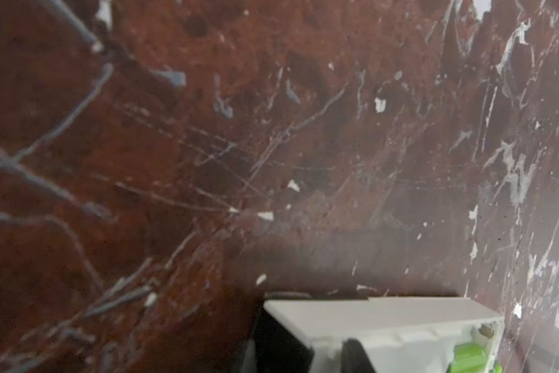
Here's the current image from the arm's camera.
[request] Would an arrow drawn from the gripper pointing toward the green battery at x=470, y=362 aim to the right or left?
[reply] right
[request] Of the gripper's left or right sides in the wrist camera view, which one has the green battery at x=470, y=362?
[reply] right
